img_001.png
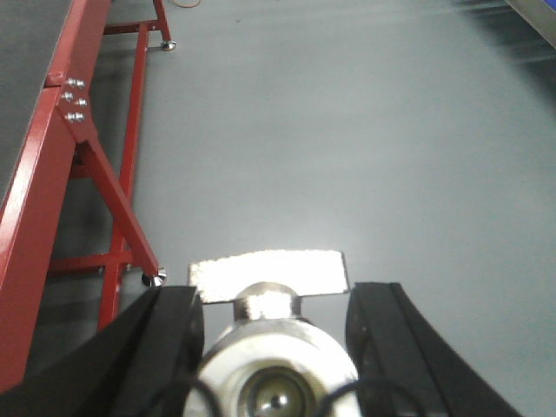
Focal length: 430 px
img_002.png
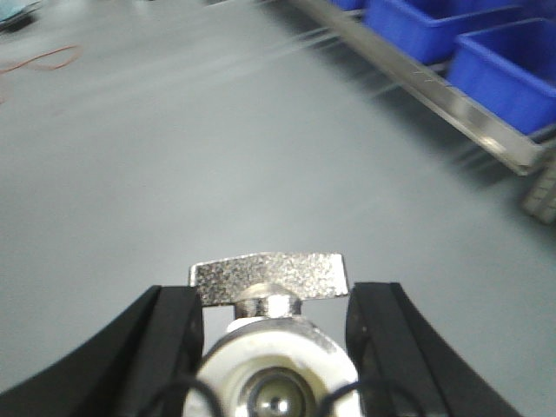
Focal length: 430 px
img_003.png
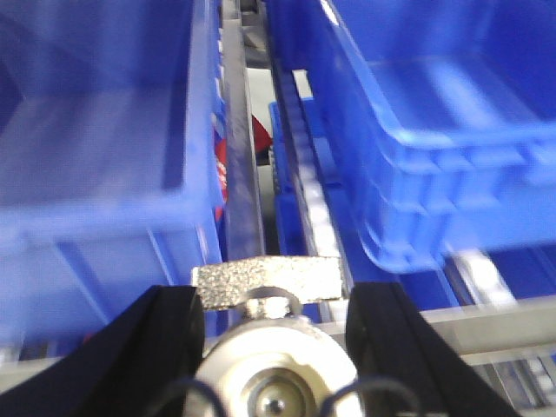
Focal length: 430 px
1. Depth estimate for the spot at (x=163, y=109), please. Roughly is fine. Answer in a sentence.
The depth is 61 cm.
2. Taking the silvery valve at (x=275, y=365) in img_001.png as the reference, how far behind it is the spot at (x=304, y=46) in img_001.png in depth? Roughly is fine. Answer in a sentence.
The spot at (x=304, y=46) in img_001.png is 196 cm farther back.
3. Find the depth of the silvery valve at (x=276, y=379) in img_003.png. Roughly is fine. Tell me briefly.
About 9 cm from the camera.
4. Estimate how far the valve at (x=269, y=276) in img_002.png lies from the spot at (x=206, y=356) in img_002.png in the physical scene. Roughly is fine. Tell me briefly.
3 cm or so.
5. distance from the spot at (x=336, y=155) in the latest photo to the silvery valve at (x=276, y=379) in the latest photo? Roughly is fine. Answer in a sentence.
It comes to 45 cm.
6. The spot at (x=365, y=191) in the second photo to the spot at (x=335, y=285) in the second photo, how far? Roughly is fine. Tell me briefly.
Somewhere around 146 cm.
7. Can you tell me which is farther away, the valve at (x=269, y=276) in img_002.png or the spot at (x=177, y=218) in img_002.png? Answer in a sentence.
The spot at (x=177, y=218) in img_002.png is further.
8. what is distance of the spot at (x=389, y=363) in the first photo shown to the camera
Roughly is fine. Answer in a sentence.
It's about 9 cm away.
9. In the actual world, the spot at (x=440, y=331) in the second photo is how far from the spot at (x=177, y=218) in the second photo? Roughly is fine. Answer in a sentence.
That's roughly 91 cm.
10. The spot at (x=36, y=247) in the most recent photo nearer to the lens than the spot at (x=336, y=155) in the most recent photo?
yes
